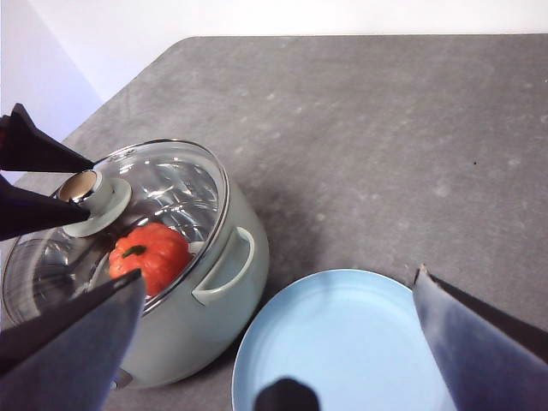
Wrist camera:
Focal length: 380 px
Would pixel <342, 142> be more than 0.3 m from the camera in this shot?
yes
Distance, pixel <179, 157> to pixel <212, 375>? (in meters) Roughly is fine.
Straight line: 0.41 m.
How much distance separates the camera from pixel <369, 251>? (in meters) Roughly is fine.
Its depth is about 0.43 m.
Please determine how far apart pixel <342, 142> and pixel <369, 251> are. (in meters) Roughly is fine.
My estimate is 0.19 m.
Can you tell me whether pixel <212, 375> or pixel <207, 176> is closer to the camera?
Pixel <212, 375> is nearer the lens.
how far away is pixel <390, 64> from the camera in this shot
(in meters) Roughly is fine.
0.65 m from the camera.
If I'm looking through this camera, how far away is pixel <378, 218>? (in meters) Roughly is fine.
It's 0.46 m away.
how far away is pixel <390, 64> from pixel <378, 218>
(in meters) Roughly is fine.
Straight line: 0.32 m.
